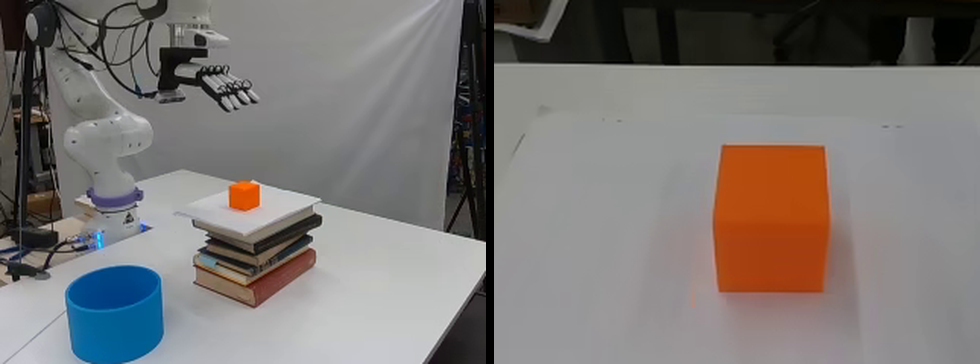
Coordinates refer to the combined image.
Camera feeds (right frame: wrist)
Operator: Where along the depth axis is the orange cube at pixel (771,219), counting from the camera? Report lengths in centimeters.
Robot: 24.9 cm.
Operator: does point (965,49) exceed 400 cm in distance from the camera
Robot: No.
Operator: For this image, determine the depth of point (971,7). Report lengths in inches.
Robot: 45.2 in.
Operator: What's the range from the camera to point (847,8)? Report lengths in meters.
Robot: 1.180 m.
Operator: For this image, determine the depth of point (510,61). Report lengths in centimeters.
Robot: 155.7 cm.
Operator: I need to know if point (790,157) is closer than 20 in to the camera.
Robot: Yes.
